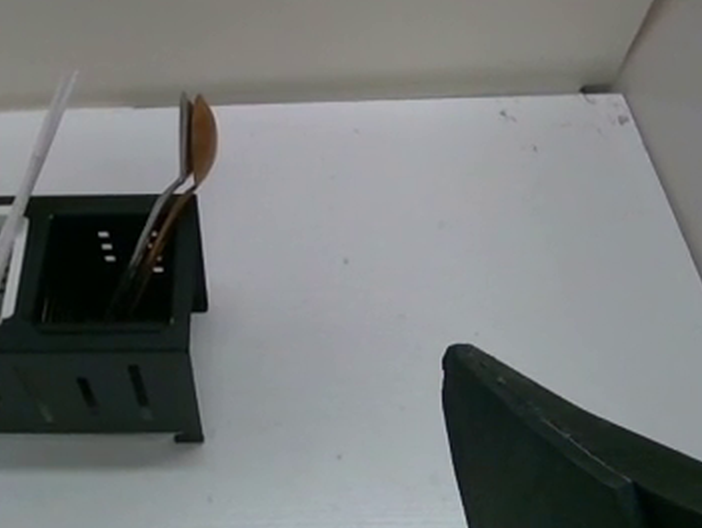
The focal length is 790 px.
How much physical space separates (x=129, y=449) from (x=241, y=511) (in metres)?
0.084

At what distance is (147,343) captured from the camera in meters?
0.403

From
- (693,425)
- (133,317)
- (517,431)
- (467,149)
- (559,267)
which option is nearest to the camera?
(517,431)

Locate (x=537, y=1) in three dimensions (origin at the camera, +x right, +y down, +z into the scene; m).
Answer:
(0.148, -0.212, 0.660)

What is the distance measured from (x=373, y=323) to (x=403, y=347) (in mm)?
27

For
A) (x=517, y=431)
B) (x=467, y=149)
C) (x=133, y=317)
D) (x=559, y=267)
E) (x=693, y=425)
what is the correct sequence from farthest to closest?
(x=467, y=149) > (x=559, y=267) > (x=693, y=425) > (x=133, y=317) > (x=517, y=431)

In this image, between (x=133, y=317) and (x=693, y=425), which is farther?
(x=693, y=425)

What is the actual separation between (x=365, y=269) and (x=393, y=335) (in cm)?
5.8

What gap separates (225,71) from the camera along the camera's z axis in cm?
67.2

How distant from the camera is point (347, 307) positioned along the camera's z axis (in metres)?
0.580

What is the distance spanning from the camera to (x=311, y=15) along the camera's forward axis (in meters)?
0.636

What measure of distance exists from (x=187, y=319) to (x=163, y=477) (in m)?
0.139

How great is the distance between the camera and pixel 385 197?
0.641 m

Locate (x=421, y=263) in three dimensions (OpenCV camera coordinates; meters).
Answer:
(0.051, -0.001, 0.608)

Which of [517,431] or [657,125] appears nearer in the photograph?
[517,431]

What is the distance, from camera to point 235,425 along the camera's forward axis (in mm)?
520

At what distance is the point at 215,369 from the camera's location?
541 millimetres

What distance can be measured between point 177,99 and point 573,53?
1.140 feet

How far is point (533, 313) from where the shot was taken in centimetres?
59.2

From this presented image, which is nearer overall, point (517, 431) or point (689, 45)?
point (517, 431)

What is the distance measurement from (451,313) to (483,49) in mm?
248

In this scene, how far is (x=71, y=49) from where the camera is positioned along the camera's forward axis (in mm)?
625

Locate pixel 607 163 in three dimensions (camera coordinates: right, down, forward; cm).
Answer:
(20.9, -8.3, 68.3)
